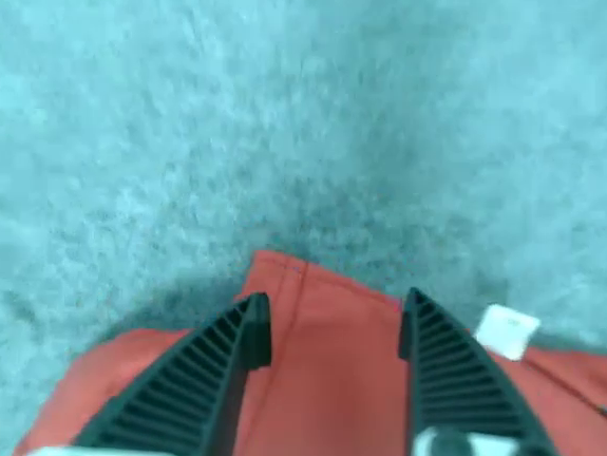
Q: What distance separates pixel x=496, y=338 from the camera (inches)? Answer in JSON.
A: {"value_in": 6.4}
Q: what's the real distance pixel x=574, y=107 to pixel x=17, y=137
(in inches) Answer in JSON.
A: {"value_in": 8.0}
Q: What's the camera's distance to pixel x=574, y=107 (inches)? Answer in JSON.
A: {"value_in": 7.2}
